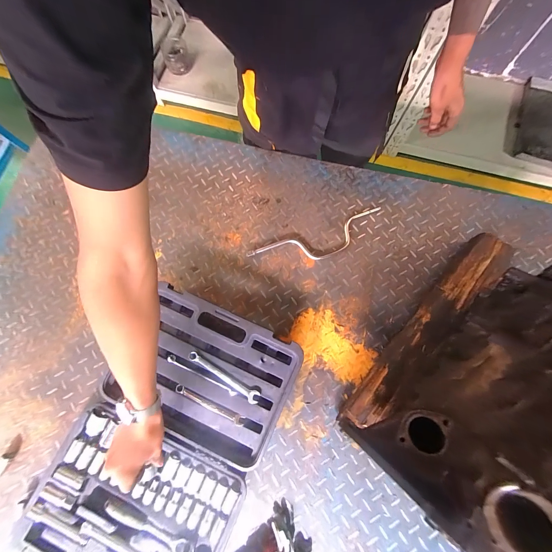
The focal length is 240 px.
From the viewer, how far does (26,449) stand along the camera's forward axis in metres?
0.52

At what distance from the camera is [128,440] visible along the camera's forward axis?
0.38 m

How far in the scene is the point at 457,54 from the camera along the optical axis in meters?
0.42

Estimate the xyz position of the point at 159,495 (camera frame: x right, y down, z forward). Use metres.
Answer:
(-0.232, 0.437, 0.480)

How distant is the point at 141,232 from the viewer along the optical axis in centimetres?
25.8

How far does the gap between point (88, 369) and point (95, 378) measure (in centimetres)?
2.6

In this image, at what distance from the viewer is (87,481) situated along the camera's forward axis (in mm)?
476

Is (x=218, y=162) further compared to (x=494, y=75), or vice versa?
(x=494, y=75)

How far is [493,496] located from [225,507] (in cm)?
52.2

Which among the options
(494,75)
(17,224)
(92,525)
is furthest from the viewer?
(494,75)

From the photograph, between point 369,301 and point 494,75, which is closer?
point 369,301

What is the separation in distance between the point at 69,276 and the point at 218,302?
0.39 metres

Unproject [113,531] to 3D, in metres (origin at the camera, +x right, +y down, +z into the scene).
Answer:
(-0.310, 0.489, 0.459)

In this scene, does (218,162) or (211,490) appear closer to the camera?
(211,490)

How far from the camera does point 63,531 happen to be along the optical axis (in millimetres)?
453

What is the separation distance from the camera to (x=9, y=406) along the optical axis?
1.725 ft

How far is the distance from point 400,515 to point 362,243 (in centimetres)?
61.1

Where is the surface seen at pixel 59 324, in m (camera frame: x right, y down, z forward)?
(-0.522, 0.117, 0.579)

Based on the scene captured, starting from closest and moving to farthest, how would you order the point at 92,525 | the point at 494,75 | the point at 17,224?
the point at 92,525 < the point at 17,224 < the point at 494,75

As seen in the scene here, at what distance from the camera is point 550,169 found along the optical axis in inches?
56.83

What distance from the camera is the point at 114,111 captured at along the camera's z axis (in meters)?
0.17

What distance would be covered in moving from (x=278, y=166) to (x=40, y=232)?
2.173 ft

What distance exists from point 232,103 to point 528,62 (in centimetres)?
180.3
